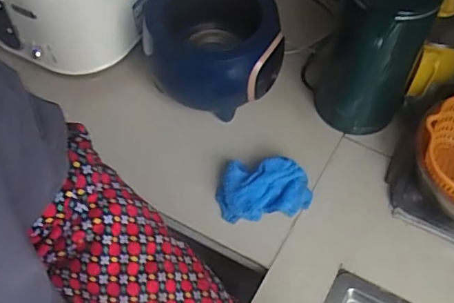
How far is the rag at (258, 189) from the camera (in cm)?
70.9
